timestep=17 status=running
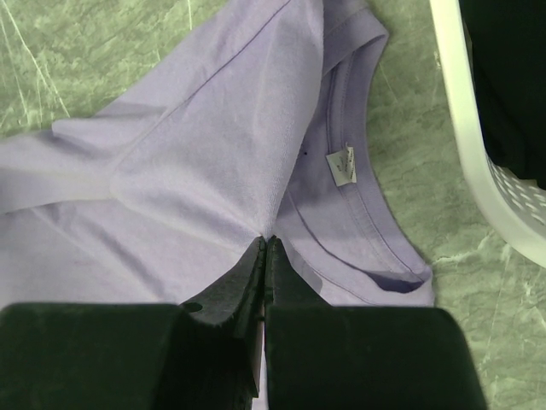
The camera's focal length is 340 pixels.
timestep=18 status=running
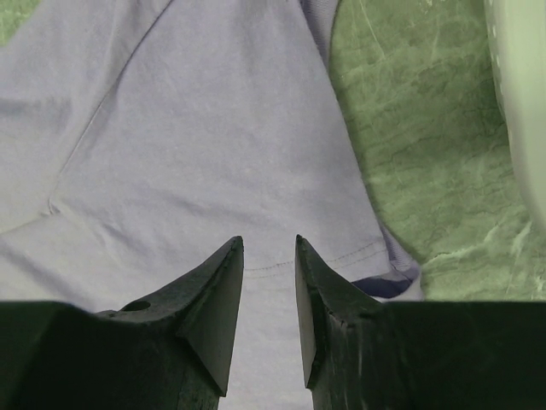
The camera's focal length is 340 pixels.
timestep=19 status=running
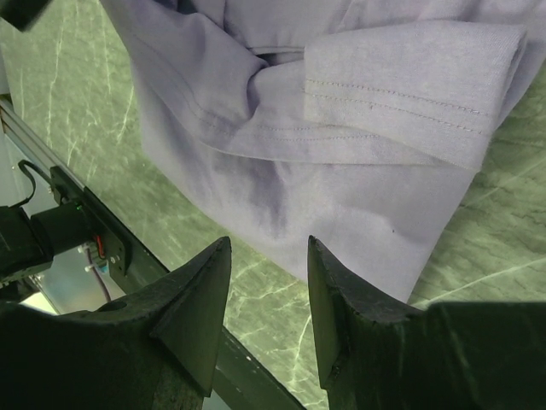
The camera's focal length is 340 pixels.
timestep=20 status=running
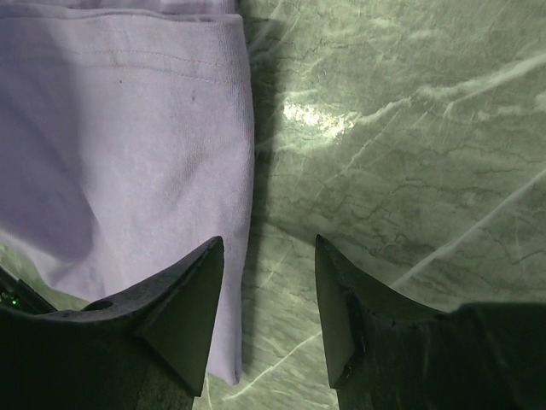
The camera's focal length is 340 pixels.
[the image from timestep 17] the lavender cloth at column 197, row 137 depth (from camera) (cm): 25.3
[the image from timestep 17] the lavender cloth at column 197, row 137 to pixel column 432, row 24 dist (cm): 17.4
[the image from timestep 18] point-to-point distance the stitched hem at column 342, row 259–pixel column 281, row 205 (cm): 5.2
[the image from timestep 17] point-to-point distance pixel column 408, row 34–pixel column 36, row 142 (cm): 33.2
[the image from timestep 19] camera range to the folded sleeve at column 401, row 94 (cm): 14.0
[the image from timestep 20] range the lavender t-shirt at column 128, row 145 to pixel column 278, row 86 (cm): 8.9
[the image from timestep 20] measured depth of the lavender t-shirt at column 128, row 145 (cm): 17.0
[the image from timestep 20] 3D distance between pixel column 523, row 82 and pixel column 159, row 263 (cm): 19.1
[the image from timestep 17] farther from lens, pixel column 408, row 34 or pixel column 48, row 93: pixel column 48, row 93
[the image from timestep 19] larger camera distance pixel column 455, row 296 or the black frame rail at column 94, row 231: black frame rail at column 94, row 231
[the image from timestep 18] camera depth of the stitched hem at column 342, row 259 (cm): 21.4
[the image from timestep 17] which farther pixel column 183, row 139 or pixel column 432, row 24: pixel column 183, row 139
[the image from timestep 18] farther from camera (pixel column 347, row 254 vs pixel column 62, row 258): pixel column 62, row 258
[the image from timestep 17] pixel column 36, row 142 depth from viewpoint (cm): 31.4
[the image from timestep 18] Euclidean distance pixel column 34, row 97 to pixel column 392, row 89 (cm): 21.5
